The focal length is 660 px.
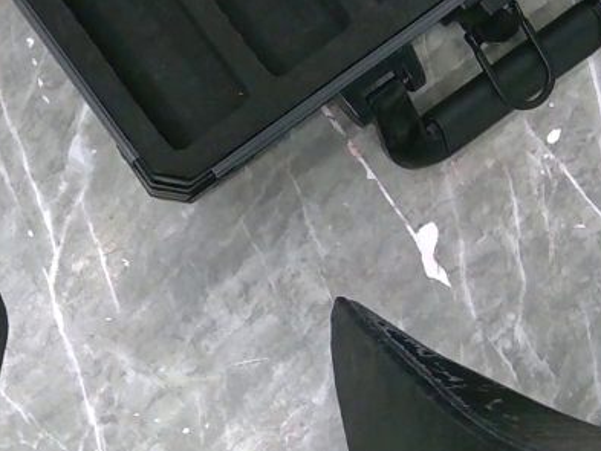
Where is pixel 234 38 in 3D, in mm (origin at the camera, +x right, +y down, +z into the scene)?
(-28, -77, 275)

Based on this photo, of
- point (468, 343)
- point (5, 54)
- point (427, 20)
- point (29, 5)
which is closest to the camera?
point (29, 5)

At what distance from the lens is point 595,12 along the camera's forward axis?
32.7 cm

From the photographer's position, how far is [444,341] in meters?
0.344

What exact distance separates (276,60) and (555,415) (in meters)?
0.228

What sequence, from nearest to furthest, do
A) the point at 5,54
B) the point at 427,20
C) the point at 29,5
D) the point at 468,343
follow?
the point at 29,5 → the point at 427,20 → the point at 5,54 → the point at 468,343

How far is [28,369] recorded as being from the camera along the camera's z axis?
31.5 centimetres

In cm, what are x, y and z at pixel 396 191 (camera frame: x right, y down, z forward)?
(4.6, -1.7, 33.9)

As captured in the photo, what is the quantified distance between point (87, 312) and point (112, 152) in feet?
0.267

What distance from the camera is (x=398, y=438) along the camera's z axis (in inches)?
4.06

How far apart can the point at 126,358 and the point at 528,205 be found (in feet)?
0.703

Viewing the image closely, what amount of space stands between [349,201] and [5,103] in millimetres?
178

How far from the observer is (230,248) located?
0.328 m

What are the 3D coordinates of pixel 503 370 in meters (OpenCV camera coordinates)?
(0.099, 0.073, 0.349)

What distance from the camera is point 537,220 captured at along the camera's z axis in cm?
35.0

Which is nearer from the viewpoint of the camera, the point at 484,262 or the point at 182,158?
the point at 182,158

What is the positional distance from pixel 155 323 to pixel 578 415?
21.7 cm

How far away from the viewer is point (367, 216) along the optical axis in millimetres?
338

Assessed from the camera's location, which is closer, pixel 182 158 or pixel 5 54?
pixel 182 158

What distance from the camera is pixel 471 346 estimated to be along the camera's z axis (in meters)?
0.346

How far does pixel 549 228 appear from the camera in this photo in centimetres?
35.0

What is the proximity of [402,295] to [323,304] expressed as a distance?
0.040m
